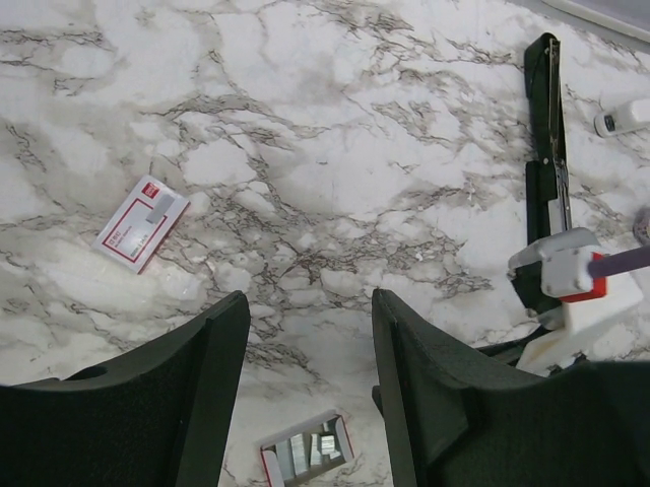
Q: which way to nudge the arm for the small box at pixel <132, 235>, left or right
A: left
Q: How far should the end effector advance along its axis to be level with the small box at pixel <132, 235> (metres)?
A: 0.118 meters
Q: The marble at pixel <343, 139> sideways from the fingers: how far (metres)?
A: right by 0.023 meters
